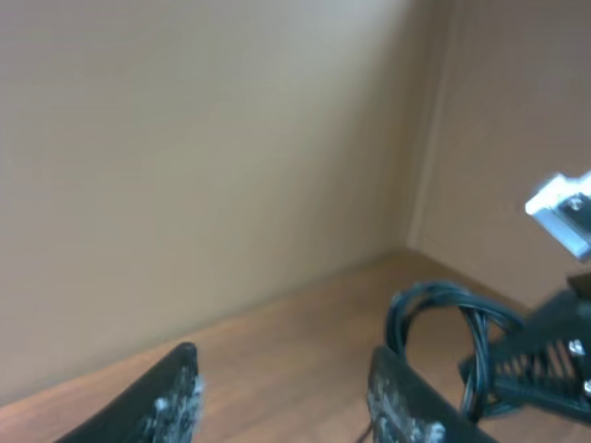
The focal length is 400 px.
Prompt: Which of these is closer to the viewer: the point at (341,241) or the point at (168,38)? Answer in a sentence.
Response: The nearer to the camera, of the point at (341,241) and the point at (168,38), is the point at (168,38).

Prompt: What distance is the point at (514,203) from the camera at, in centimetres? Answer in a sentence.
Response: The photo places the point at (514,203) at a depth of 85.1 cm.

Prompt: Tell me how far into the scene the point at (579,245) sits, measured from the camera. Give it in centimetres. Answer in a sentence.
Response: Along the camera's viewing axis, the point at (579,245) is 20.3 cm out.

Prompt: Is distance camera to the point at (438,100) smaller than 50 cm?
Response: nope

